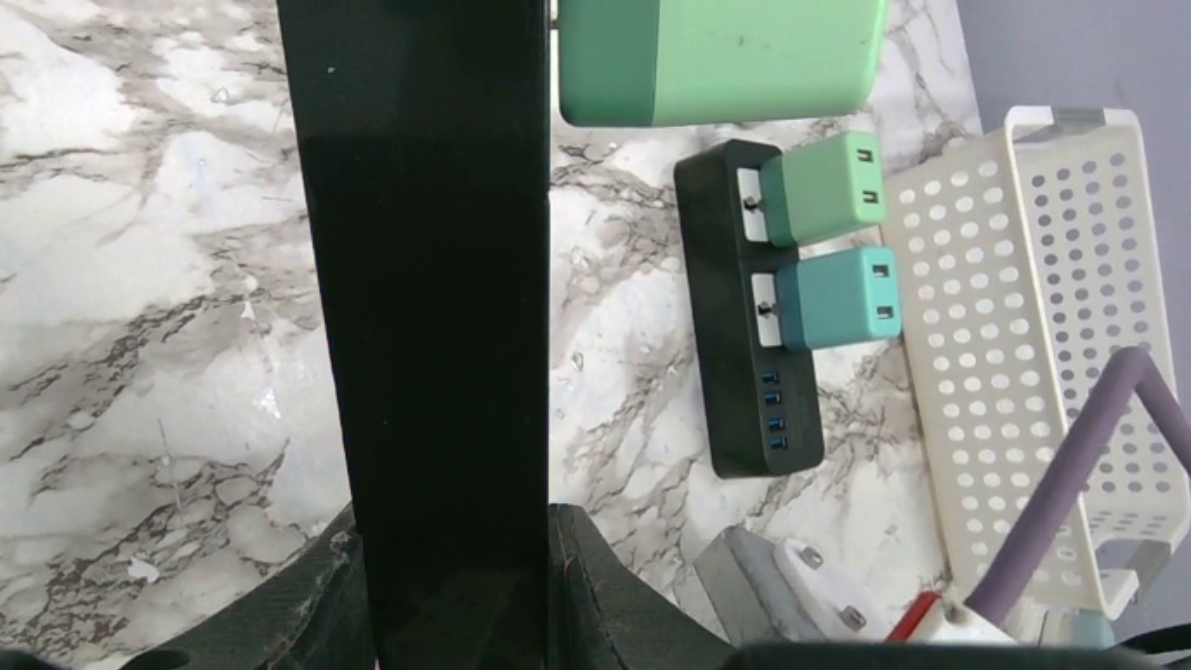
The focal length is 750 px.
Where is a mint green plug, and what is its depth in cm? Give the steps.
Position in the image: (823, 200)
Edges: (810, 144), (836, 234)
Apparent size = sqrt((836 - 810)^2 + (234 - 144)^2) = 94 px
Real size: about 4.2 cm
Distance = focal length * real size / apparent size = 750 * 4.2 / 94 = 33.5 cm
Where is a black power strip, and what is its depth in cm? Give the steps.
Position in the image: (763, 412)
Edges: (727, 143), (771, 473)
Apparent size = sqrt((771 - 727)^2 + (473 - 143)^2) = 333 px
Real size: about 15.3 cm
Distance = focal length * real size / apparent size = 750 * 15.3 / 333 = 34.5 cm
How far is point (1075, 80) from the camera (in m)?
0.56
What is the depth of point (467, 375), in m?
0.11
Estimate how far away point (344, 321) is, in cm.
10.3
